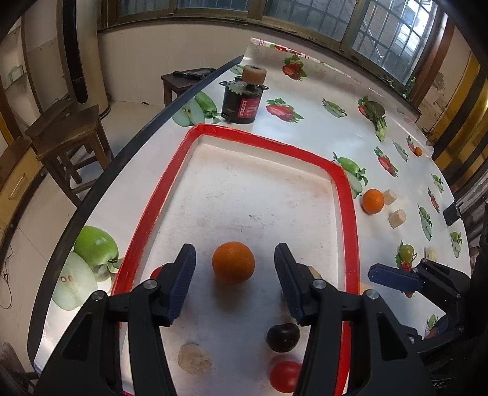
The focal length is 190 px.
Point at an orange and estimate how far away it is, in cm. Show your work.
Pixel: (233, 263)
Edges: (212, 269), (254, 257)
Size in the image = sqrt((254 - 212)^2 + (269 - 257)^2) = 44 px
Physical size ≈ 3.3 cm
Depth = focal length * physical size / size in the image = 190 * 3.3 / 44 = 14.2 cm
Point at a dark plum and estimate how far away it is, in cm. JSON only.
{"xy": [283, 337], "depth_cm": 11.4}
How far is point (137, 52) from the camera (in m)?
1.06
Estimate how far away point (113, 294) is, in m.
0.10
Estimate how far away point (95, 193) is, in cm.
16.4
